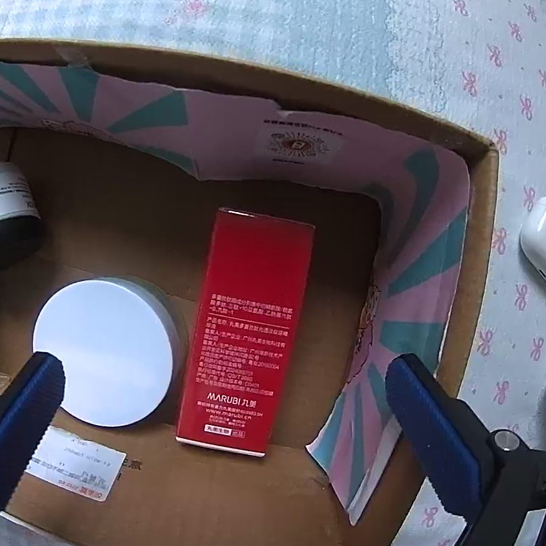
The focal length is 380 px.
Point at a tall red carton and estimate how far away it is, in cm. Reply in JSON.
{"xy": [260, 257], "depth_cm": 15.4}
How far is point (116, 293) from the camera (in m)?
0.16
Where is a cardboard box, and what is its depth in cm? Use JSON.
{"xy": [188, 510], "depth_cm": 12.8}
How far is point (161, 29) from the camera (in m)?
0.20
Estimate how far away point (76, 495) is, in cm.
12.2
